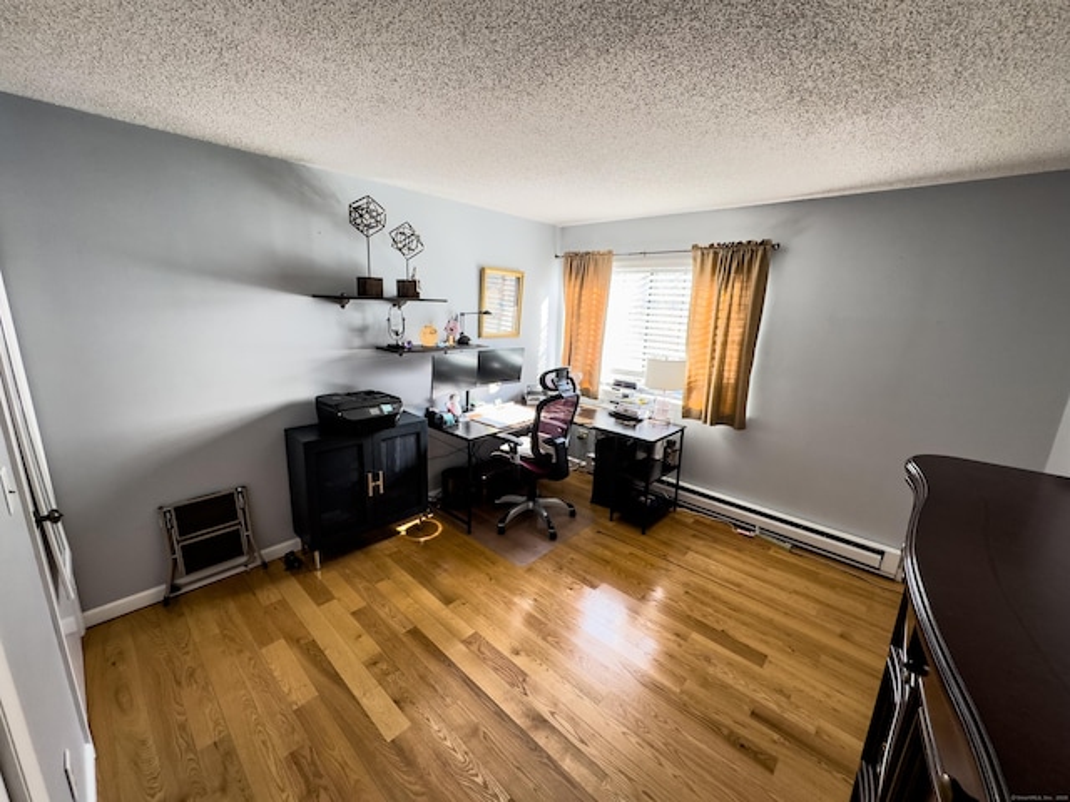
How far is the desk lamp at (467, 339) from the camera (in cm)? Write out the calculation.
Endpoints: (470, 311), (470, 345)
Real size ≈ 25.5 cm
Apparent size = 345 - 311 = 34 px
Focal length ≈ 430 px
Distance = focal length * real size / apparent size = 430 * 25.5 / 34 = 322.5 cm
